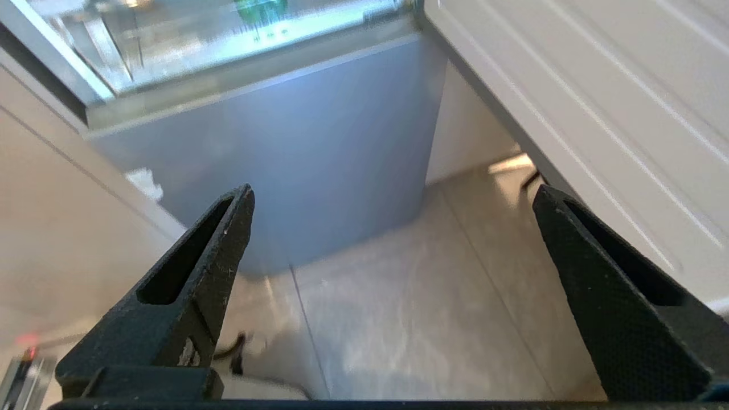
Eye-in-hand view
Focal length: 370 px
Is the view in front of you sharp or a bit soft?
It's a bit soft, with the background looking slightly blurry.
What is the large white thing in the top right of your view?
It's a white panel with long parallel grooves running along it.
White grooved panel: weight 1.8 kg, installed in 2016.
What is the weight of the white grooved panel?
The white grooved panel weighs 1.8 kg.
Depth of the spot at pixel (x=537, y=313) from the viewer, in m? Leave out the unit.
1.178
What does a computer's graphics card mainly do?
It mainly processes and renders images for display on a screen.
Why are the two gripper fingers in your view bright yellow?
They aren't yellow; the gripper fingers are black.
